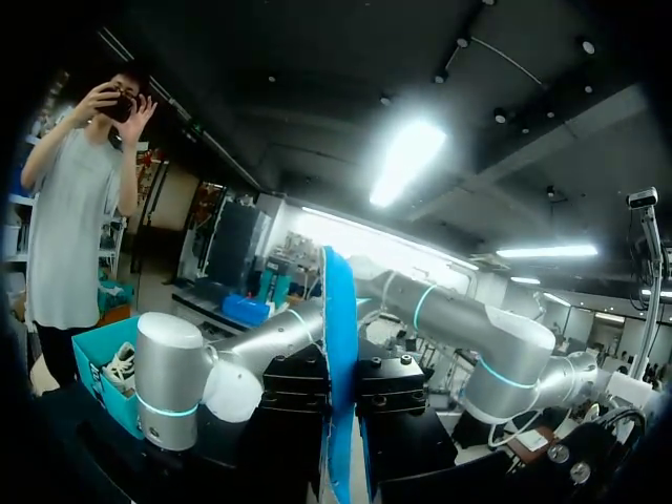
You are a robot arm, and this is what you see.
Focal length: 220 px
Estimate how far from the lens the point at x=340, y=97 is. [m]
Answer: 2.02 m
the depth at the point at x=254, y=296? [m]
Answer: 2.00 m
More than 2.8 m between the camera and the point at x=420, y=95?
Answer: no
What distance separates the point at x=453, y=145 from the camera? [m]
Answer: 2.10 m
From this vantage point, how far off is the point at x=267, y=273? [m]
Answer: 1.97 m
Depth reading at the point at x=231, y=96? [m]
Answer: 2.25 m
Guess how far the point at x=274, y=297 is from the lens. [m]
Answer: 2.00 m
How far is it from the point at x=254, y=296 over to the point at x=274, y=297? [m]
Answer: 0.21 m
